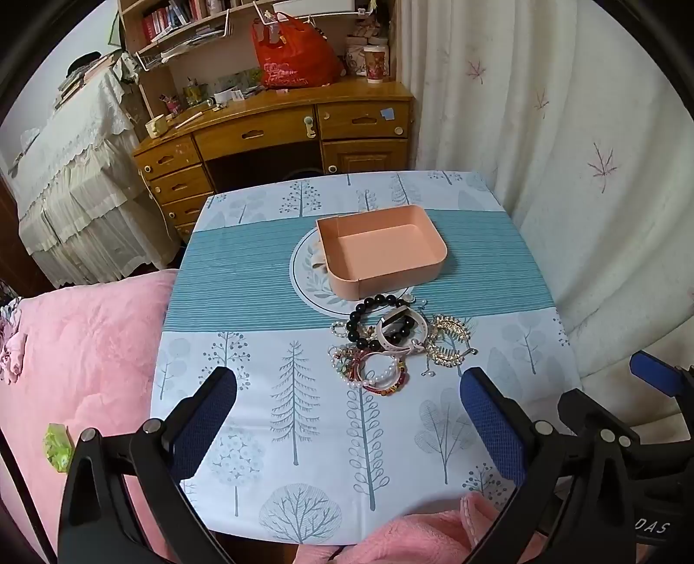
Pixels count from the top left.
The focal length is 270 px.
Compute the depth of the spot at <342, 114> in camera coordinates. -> 0.784m from the camera.
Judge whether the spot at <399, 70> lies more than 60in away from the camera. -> no
